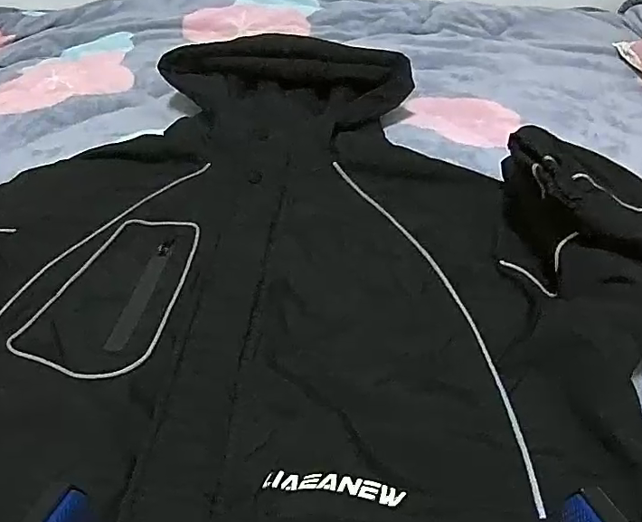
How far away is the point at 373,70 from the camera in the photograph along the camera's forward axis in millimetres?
610

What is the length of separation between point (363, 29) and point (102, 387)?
753 millimetres

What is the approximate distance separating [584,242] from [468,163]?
0.222 meters

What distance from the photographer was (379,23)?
34.88 inches

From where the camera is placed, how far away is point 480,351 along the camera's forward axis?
13.56 inches

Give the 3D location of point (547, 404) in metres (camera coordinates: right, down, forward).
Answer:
(0.136, 0.084, 0.303)

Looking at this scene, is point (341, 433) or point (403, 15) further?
point (403, 15)

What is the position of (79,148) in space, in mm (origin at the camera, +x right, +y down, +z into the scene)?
(-286, -140, 606)

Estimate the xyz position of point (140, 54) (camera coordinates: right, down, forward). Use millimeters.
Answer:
(-286, -336, 810)

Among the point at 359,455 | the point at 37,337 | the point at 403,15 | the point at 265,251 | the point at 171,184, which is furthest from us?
the point at 403,15

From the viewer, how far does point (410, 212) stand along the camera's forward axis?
466 mm

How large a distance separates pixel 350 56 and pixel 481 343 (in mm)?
405

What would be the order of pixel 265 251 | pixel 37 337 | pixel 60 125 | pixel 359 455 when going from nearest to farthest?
pixel 359 455 → pixel 37 337 → pixel 265 251 → pixel 60 125

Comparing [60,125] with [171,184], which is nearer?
[171,184]

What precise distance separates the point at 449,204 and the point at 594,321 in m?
0.183

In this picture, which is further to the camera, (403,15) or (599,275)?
(403,15)

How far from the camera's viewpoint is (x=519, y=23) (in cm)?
88.5

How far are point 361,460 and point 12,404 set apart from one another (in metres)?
0.223

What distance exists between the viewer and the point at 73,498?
97mm

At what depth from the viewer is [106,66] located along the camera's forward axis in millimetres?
777

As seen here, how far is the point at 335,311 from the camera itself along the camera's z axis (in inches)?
14.73

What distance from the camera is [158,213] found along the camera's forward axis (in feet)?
1.505

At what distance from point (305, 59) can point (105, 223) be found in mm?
318
